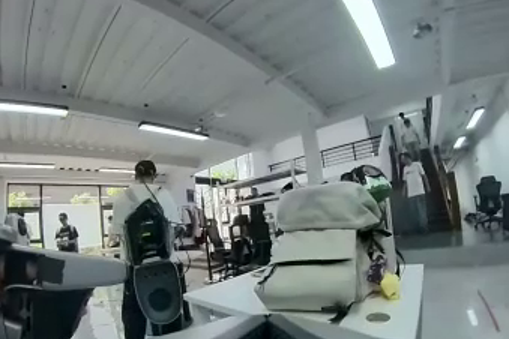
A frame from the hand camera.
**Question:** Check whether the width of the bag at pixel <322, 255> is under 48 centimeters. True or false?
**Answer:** True.

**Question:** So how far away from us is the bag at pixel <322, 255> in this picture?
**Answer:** 22.2 inches.

